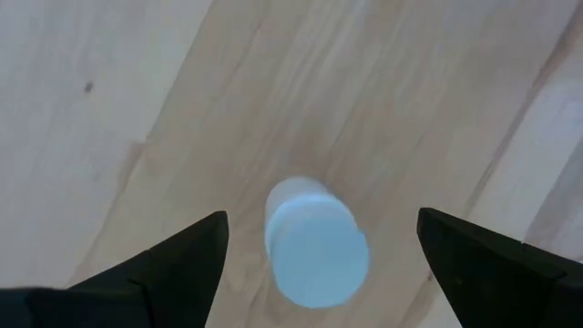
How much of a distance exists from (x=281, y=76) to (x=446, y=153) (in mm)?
112

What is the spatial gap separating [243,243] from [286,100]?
0.288 ft

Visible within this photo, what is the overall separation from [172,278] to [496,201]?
20.3 centimetres

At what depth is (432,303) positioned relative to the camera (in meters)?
0.196

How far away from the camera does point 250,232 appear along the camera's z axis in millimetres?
176

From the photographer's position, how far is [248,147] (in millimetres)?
169

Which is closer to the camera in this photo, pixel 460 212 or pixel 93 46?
pixel 93 46

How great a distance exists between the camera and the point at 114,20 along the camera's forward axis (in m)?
0.153

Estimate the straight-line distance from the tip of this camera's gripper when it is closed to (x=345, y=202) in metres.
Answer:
0.074

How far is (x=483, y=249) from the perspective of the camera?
74 millimetres

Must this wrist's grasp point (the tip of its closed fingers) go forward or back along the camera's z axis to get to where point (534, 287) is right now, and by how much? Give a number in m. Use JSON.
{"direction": "back", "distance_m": 0.049}

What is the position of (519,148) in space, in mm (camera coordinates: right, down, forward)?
(146, -12, 189)

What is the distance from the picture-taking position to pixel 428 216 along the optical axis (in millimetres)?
99

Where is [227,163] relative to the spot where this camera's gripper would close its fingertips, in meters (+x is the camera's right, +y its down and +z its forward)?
(-0.048, -0.021, 0.060)

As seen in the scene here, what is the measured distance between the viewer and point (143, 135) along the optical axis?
6.37 inches

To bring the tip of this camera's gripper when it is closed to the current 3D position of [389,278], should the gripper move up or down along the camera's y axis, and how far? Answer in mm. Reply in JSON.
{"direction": "down", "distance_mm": 53}

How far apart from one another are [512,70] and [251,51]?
0.160 meters

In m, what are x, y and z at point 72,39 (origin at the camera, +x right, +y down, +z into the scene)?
(-0.115, -0.066, 0.152)

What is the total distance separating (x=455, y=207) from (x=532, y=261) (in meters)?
0.136

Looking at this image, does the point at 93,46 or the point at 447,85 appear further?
the point at 447,85

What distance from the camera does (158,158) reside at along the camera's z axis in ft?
0.539

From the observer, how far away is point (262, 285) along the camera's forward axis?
0.181 metres

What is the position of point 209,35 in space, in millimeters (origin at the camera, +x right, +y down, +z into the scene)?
(-46, -71, 159)

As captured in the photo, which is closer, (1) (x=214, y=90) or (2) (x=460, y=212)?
(1) (x=214, y=90)
